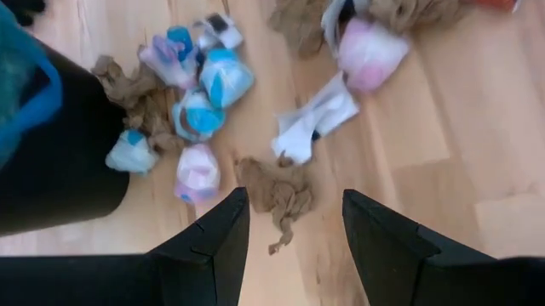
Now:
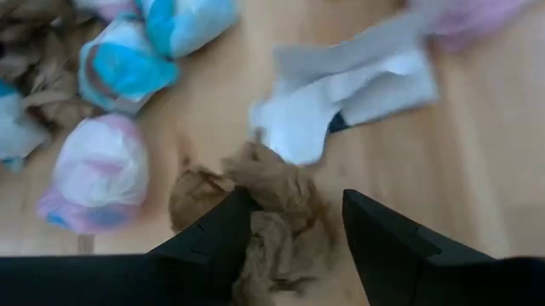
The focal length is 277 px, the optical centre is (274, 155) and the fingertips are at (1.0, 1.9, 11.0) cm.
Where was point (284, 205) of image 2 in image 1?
[292, 182]
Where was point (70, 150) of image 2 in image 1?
[184, 165]
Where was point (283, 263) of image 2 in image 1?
[289, 206]
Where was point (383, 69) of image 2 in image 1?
[329, 107]
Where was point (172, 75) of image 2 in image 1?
[224, 117]
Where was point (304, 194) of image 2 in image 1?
[301, 177]
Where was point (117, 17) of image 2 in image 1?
[190, 89]
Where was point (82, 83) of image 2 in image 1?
[177, 128]
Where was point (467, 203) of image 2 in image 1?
[377, 172]
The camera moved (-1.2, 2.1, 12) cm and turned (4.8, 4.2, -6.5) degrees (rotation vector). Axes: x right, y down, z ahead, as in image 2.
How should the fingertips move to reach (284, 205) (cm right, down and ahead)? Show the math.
In image 1: (292, 182)
Lens distortion: small, but there's too little parallax to triangulate reliably
Depth ≈ 10.6 cm
Right of the camera = (x - centre x) * depth / focal length = (284 - 274) * 10.6 / 277 = 0.4 cm
Down from the camera = (y - centre y) * depth / focal length = (205 - 155) * 10.6 / 277 = 1.9 cm
From the fingertips = (right, down, depth) - fingertips = (0.4, 1.9, 10.6) - (1.0, 1.9, 11.0) = (-0.6, 0.0, -0.4) cm
Is that point where the fingertips would close? yes
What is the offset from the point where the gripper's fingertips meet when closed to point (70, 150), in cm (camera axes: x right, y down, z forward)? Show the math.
In image 1: (184, 165)
Lens distortion: small
Without the rotation = (184, 165) rotated by (-4.8, -4.2, 6.5) degrees = (159, 177)
Parallax in x = 159 - 70 = 89 px
Pixels from centre = 159 - 274 = -115 px
Depth = (focal length * move right - pixels from centre * move ahead) / parallax = (277 * (-1.2) - (-115) * 12) / 89 = (-332.4 - (-1380)) / 89 = 1047.6 / 89 = 11.8 cm
Right of the camera = (x - centre x) * depth / focal length = (70 - 274) * 11.8 / 277 = -8.7 cm
Down from the camera = (y - centre y) * depth / focal length = (150 - 155) * 11.8 / 277 = -0.2 cm
From the fingertips = (right, down, depth) - fingertips = (-8.7, -0.2, 11.8) - (1.0, 1.9, 11.0) = (-9.7, -2.1, 0.8) cm
Is that point where the fingertips would close? no
